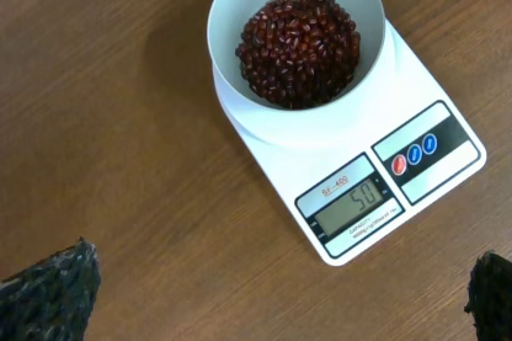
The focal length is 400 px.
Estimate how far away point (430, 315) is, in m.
0.306
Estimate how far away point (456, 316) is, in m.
0.305
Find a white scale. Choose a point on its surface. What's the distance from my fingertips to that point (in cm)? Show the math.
Where the fingertips would meet: at (287, 272), depth ≈ 9.5 cm
White scale: at (357, 179), depth ≈ 31.0 cm
Forward = object depth - fingertip depth = 31.0 - 9.5 = 21.5 cm
Right of the fingertips ≈ 5.2 cm
Down from the fingertips ≈ 0.3 cm
Distance = √(forward² + right² + down²) = √(21.5² + 5.2² + 0.3²) = 22.1 cm
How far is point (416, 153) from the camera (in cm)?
31.1
